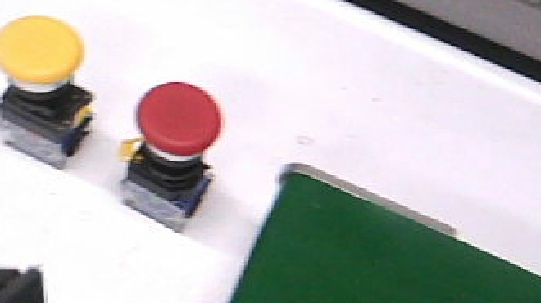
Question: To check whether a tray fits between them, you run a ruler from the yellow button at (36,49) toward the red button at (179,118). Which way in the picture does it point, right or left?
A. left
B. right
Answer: B

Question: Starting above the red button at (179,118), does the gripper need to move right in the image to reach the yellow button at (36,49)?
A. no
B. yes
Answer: A

